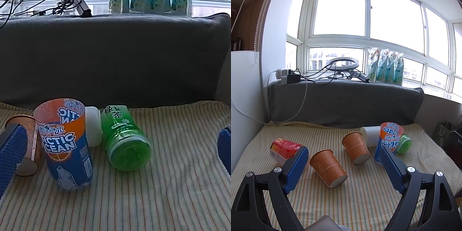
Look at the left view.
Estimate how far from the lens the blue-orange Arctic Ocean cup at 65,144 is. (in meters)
0.276
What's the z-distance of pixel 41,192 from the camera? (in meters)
0.320
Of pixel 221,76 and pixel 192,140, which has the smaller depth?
pixel 192,140
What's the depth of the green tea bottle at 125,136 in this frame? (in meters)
0.334
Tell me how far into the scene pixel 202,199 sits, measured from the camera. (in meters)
0.297
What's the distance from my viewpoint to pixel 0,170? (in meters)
0.086
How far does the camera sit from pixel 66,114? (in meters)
0.318
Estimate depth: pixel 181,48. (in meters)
0.488
